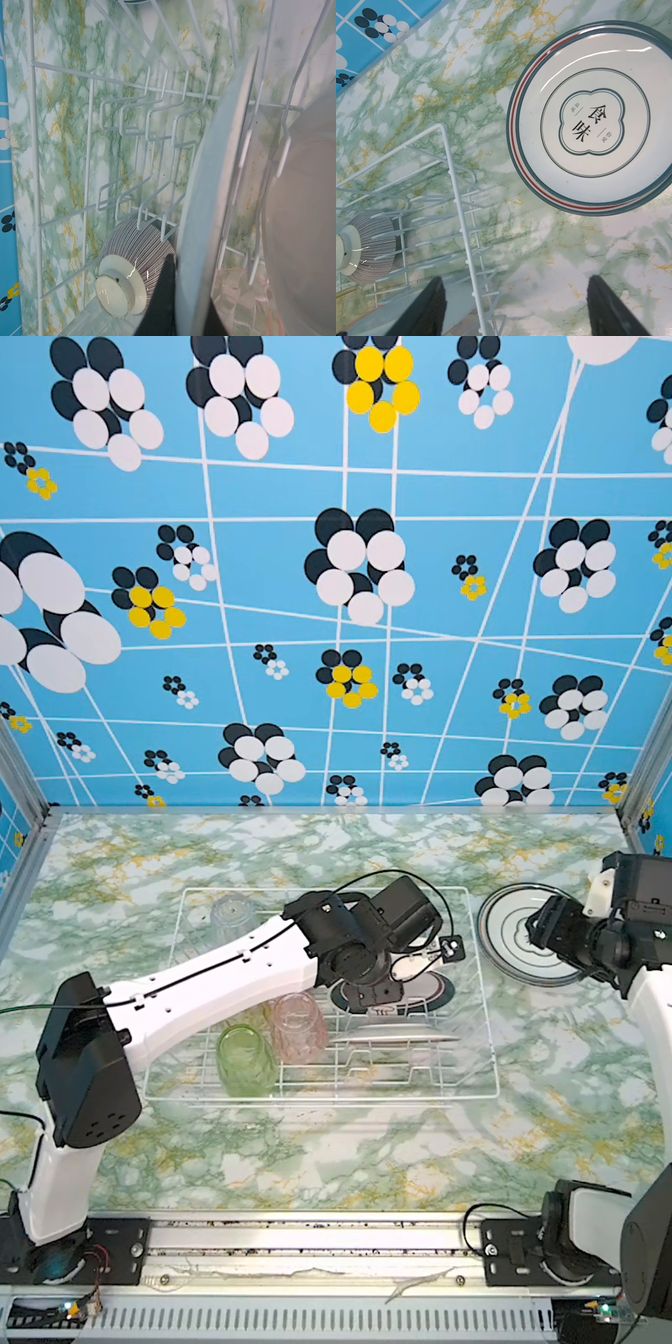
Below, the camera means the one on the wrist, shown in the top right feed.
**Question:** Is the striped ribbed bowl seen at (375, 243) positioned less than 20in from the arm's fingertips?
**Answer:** yes

